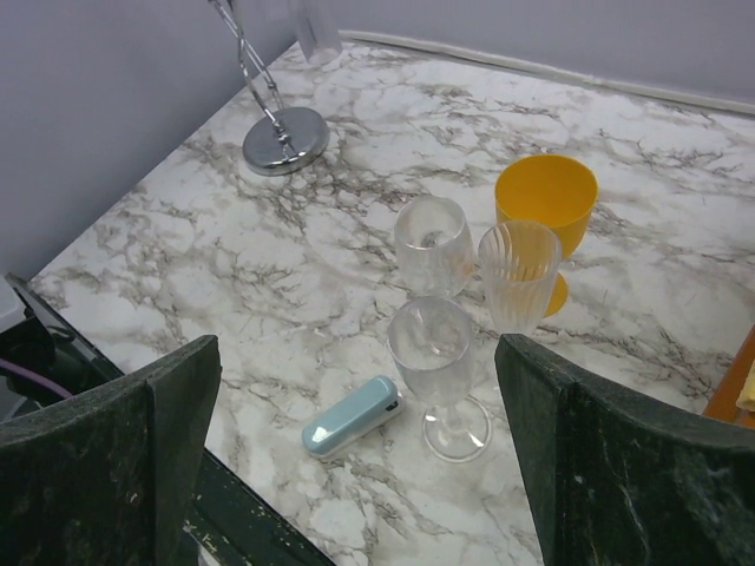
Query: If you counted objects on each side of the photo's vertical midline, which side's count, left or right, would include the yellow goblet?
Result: right
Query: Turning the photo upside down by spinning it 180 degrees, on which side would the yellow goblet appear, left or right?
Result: left
